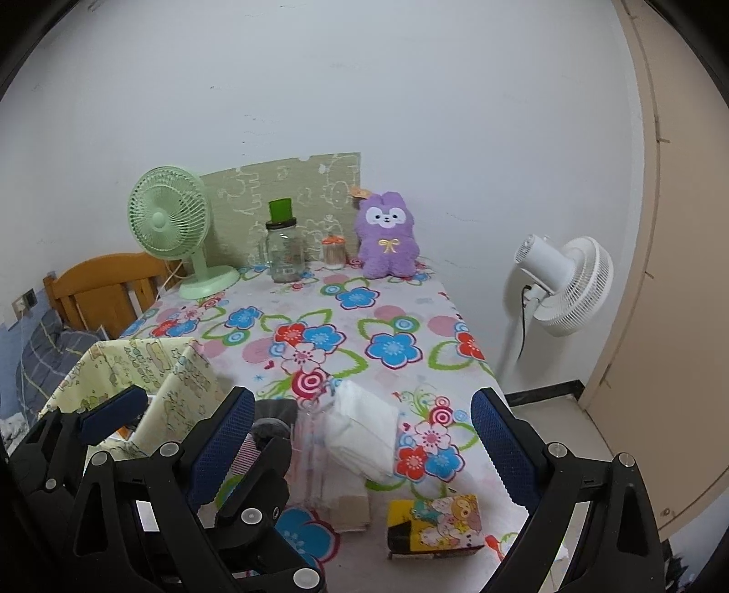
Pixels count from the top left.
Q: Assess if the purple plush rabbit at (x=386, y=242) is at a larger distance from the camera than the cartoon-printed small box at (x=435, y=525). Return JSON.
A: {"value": true}
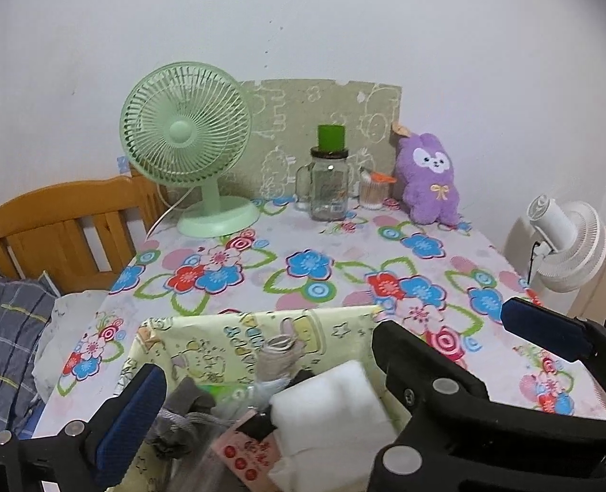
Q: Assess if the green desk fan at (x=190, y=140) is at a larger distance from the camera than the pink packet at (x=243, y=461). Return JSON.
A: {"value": true}
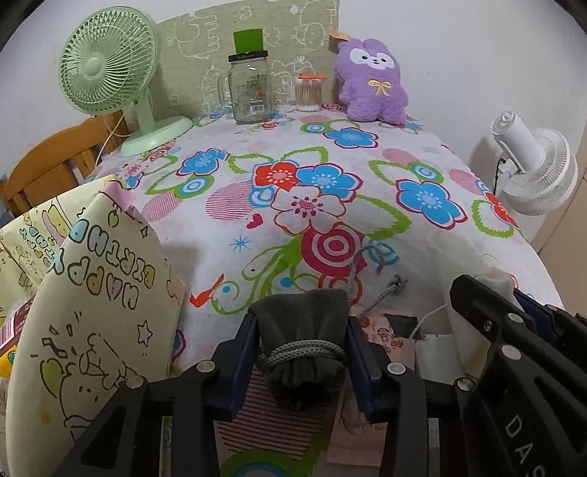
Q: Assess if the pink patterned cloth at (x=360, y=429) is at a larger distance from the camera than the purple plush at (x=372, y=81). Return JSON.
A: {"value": false}
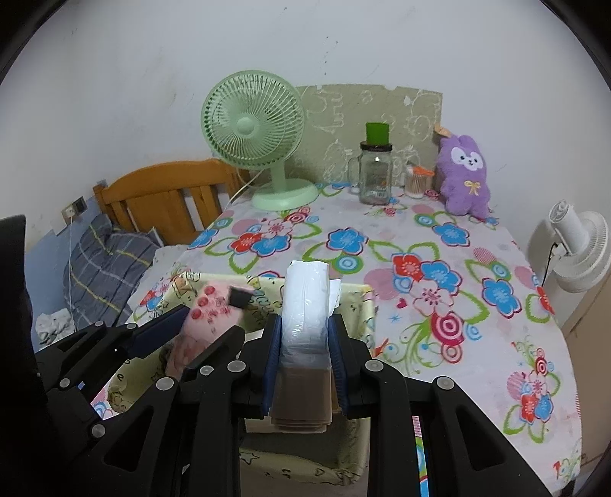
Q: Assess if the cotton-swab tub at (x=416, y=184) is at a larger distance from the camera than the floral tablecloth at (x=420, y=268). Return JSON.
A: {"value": true}
